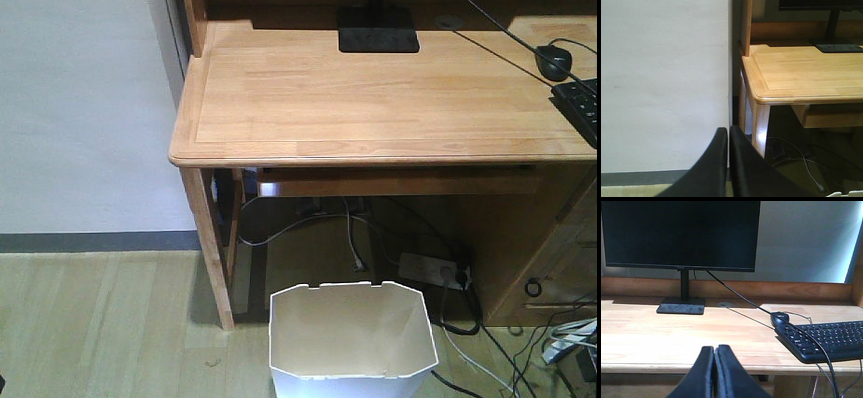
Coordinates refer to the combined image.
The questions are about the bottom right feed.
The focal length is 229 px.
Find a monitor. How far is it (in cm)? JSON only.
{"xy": [680, 234], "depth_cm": 78.9}
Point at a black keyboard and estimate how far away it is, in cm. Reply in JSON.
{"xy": [826, 339], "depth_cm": 61.9}
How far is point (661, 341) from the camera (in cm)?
65.3
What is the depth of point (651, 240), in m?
0.792
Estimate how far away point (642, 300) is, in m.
1.015
